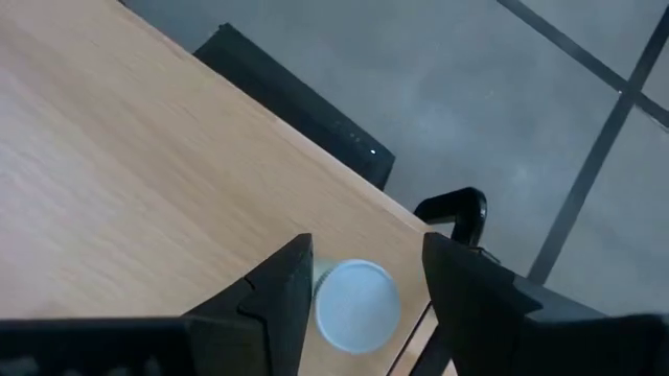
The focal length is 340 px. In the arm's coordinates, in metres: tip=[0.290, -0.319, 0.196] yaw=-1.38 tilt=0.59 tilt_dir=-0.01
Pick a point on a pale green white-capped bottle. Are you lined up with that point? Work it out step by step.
Pale green white-capped bottle: pixel (356, 303)
Spot straight below the gripper: (348, 250)
Gap right in the image ≈ -0.007 m (measured in the arm's xy plane; from this camera angle, the point appears right of the landing spot)
Gap up in the image ≈ -0.017 m
Image right, in the arm's axes = (cos(yaw), sin(yaw)) = (cos(-1.38), sin(-1.38)) = (0.190, -0.982)
Image up, in the arm's axes = (-sin(yaw), cos(yaw)) = (0.982, 0.190)
Move = gap right × image right + gap up × image up = -0.007 × (0.190, -0.982) + (-0.017) × (0.982, 0.190) = (-0.018, 0.004) m
Goal = tip + move = (0.290, -0.319) + (-0.018, 0.004) = (0.272, -0.315) m
Distance to move = √((-0.018)² + 0.004²) = 0.018 m
Lined up (within 0.02 m)? 0.018 < 0.02, so yes
